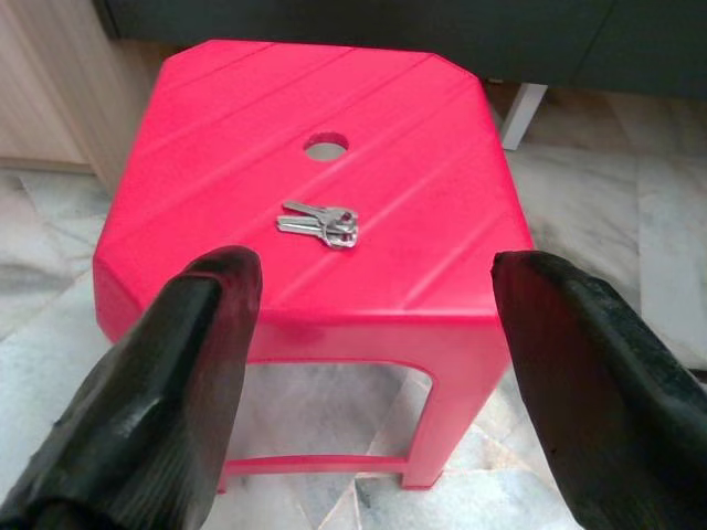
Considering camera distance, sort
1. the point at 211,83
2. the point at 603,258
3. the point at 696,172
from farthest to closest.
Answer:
the point at 696,172 > the point at 603,258 > the point at 211,83

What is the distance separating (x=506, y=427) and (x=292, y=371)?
0.324m

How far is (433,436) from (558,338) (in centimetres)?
36.7

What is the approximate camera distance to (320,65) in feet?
1.177

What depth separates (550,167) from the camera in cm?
96.9

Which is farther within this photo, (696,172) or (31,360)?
(696,172)

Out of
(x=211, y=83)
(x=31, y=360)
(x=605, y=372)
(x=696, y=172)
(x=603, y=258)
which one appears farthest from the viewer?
(x=696, y=172)

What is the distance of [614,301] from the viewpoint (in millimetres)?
69

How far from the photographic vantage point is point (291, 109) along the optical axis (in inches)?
12.70

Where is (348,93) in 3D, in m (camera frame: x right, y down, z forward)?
(-0.004, -0.128, 0.339)

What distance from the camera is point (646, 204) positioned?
36.68 inches

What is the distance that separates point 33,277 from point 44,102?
289mm

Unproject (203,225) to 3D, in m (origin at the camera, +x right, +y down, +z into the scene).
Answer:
(-0.089, -0.020, 0.262)

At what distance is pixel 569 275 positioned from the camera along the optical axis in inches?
2.99

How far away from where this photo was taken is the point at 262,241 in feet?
0.832

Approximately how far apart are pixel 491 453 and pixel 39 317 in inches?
28.21

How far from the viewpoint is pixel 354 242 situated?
9.89 inches

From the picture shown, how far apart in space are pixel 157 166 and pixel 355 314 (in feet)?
0.552

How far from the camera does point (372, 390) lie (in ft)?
2.166

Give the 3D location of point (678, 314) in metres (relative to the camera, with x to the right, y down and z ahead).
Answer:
(0.581, 0.097, 0.780)

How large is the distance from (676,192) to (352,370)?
0.832 m

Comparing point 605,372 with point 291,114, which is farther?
point 291,114
